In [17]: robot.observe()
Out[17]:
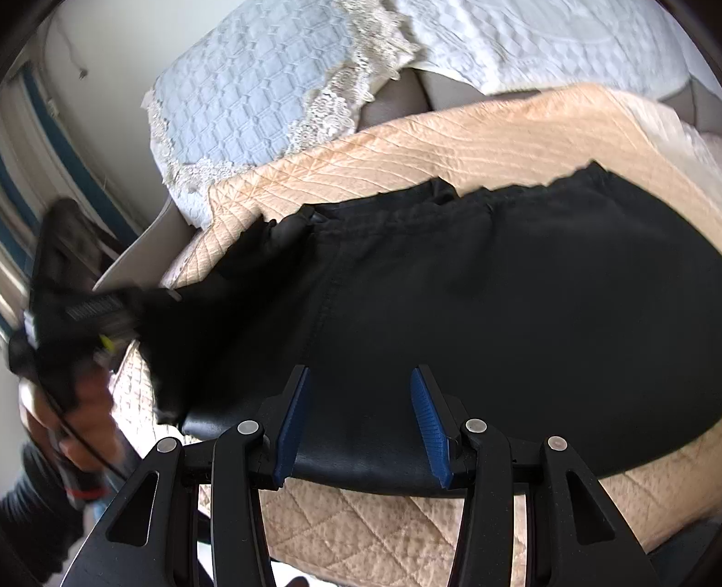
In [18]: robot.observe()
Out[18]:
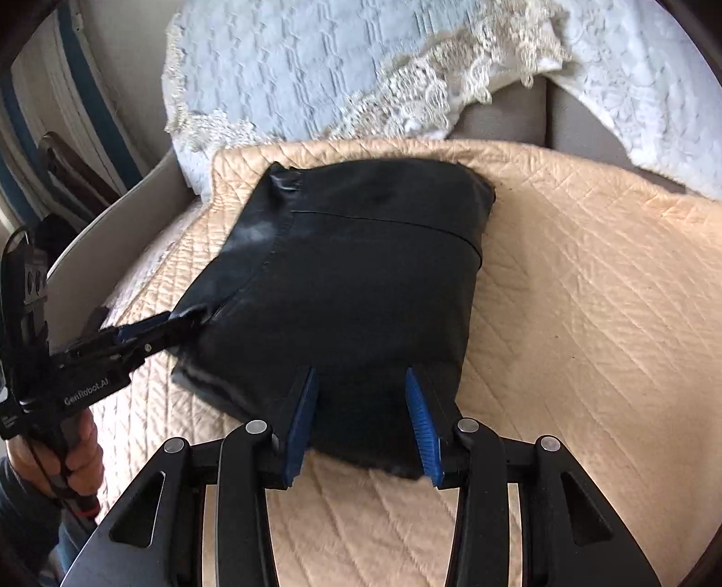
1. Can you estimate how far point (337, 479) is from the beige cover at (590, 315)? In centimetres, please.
Around 22.4 cm
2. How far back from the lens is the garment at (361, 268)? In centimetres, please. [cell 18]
Around 16.9 cm
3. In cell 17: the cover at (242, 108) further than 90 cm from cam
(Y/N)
N
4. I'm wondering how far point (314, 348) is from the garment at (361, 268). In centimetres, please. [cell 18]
Around 5.5 cm
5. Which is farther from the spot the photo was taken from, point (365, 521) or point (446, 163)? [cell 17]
Point (446, 163)
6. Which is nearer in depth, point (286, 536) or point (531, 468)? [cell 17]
Point (531, 468)
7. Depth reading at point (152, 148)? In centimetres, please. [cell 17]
Around 60.3 cm
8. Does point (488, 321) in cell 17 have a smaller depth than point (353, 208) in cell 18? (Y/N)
Y
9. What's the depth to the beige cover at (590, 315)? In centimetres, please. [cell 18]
Around 17.4 cm
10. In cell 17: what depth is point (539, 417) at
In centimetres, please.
Around 10.6 cm
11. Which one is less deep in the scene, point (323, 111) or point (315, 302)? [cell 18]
Point (315, 302)
